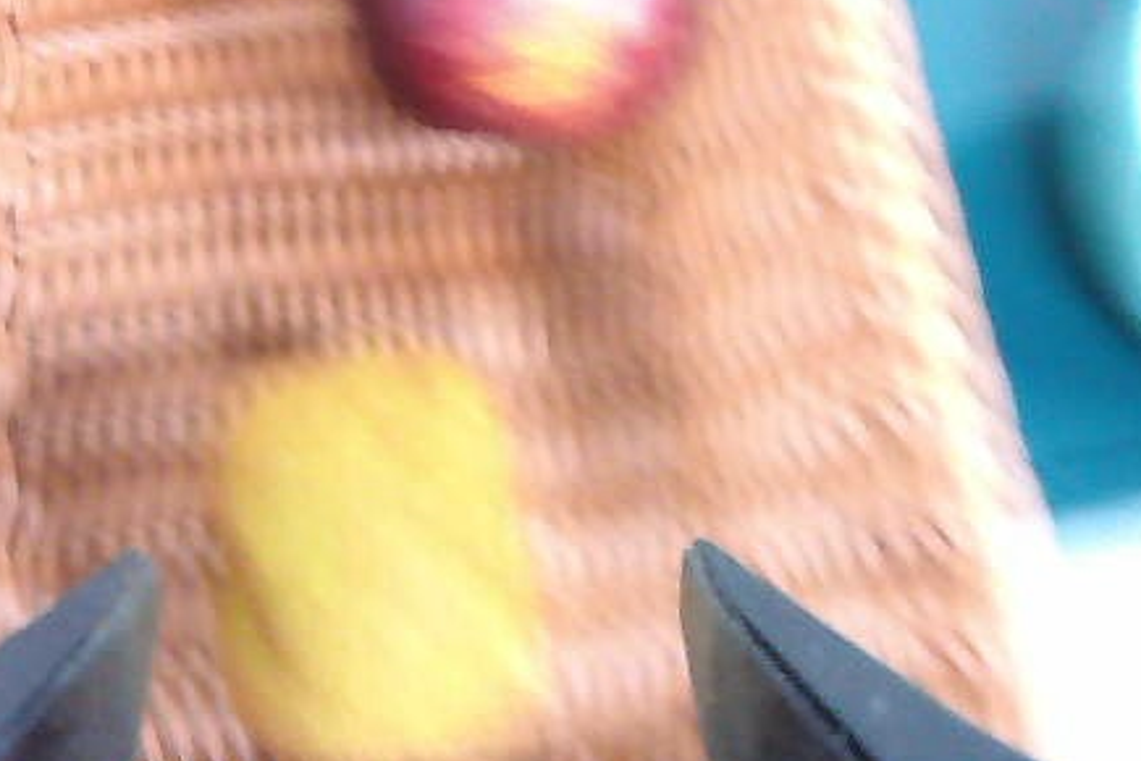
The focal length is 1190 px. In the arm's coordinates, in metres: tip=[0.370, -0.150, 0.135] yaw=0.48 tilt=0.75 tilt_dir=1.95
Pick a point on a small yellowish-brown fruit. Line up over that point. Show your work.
Small yellowish-brown fruit: at (373, 570)
Going straight down, the gripper lands at: (395, 643)
Offset right in the picture ≈ -0.004 m
Offset up in the picture ≈ 0.010 m
Picture right, in the arm's axes = (cos(yaw), sin(yaw)) = (cos(0.48), sin(0.48)) = (0.887, 0.462)
Picture up, in the arm's axes = (-sin(yaw), cos(yaw)) = (-0.462, 0.887)
Move = offset right × picture right + offset up × picture up = -0.004 × (0.887, 0.462) + 0.010 × (-0.462, 0.887) = (-0.008, 0.007) m
Goal = tip + move = (0.370, -0.150) + (-0.008, 0.007) = (0.362, -0.143) m
Length of the move = √((-0.008)² + 0.007²) = 0.011 m
Lined up before moving (within 0.02 m)? 0.011 < 0.02, so yes
